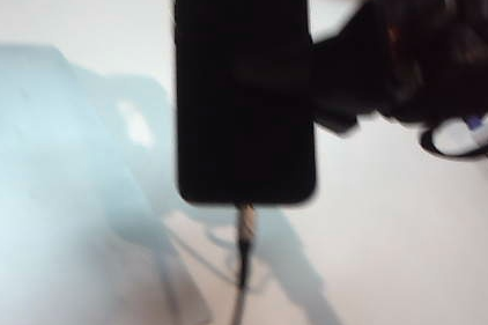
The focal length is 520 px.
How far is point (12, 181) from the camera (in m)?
0.308
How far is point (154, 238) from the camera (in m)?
0.346
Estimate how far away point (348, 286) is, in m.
0.476
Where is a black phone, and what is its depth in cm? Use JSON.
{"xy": [244, 130], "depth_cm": 29.8}
